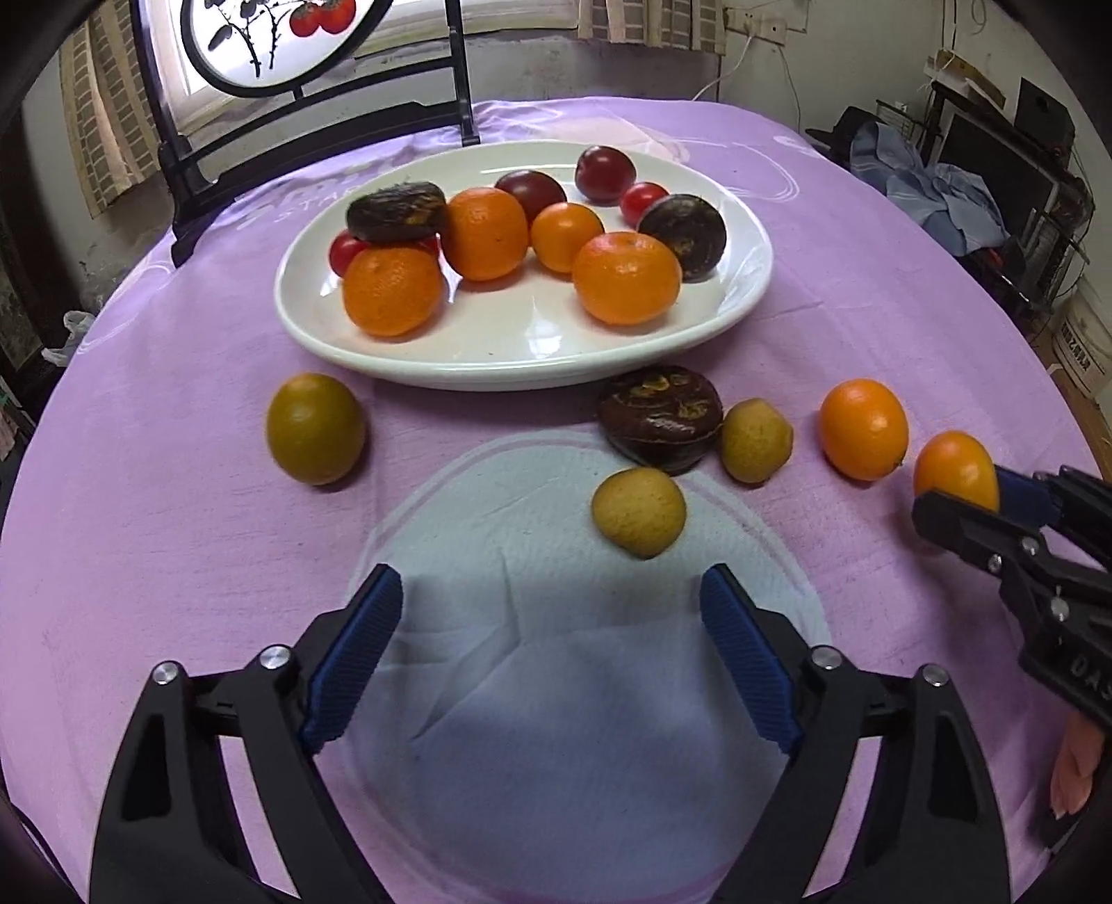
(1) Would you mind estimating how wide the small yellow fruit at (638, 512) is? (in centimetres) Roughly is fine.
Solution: 3 cm.
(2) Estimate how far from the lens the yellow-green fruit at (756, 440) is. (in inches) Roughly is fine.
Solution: 5 in.
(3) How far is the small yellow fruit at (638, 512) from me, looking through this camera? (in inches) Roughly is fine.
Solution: 5 in.
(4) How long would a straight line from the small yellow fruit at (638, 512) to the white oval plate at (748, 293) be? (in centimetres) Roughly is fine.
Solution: 10 cm.
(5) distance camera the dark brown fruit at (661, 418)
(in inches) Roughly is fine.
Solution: 5 in.
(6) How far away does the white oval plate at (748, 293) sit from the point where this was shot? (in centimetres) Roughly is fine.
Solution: 14 cm.
